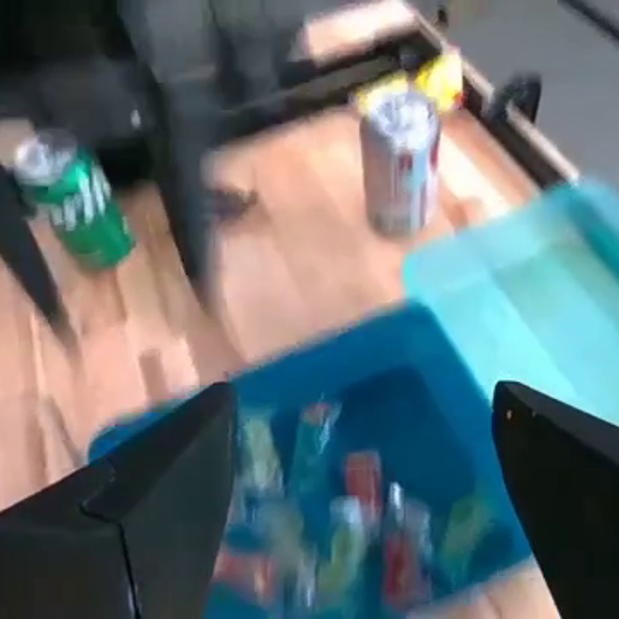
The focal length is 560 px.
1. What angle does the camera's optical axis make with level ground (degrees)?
56°
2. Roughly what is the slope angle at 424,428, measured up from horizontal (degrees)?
3°
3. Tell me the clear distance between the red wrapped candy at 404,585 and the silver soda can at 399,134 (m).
0.259 m
